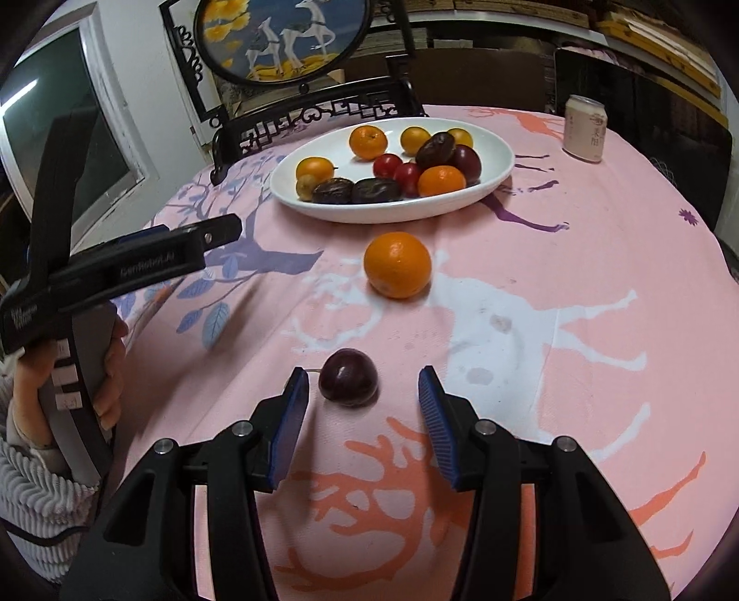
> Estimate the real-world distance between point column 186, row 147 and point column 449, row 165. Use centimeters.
About 142 centimeters.
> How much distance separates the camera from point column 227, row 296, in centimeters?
It's roughly 21 centimeters from the lens.
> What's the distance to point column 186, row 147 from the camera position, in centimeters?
About 104 centimeters.
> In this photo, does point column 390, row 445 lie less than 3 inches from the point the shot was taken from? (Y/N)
N
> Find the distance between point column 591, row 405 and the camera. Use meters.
Approximately 0.11 meters.
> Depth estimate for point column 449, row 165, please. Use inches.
The depth is 9 inches.
